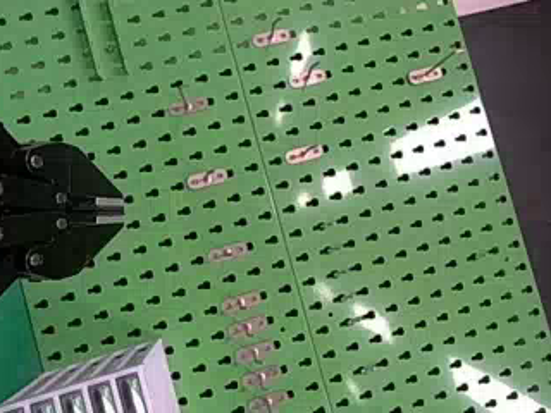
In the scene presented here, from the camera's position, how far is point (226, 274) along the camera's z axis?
0.71 m

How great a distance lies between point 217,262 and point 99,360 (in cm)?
26.9

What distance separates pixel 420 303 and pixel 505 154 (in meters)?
0.41

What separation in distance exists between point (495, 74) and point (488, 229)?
36.7 centimetres

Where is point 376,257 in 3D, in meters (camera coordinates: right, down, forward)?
(0.203, 0.103, 0.751)

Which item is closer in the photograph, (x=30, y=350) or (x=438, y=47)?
(x=30, y=350)

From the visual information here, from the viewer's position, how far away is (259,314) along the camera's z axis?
2.357 ft

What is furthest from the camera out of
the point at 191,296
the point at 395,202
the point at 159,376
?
the point at 395,202

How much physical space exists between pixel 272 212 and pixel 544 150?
2.198ft

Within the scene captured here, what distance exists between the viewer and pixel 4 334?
0.59 m

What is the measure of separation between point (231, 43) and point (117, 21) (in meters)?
0.22

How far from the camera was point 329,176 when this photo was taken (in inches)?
30.44

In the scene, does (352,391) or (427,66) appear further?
(427,66)

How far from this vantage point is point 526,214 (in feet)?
2.84

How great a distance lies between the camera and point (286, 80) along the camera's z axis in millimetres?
756

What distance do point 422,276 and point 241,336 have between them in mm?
384

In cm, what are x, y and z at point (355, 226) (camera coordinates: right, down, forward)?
(16.1, 4.0, 75.1)

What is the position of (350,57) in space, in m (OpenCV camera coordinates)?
(0.155, -0.309, 0.773)

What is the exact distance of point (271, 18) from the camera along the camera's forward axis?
762 millimetres

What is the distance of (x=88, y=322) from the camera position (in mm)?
681

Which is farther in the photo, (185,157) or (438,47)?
(438,47)

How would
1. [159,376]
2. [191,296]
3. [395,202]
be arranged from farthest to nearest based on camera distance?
[395,202]
[191,296]
[159,376]

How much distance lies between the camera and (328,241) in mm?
742
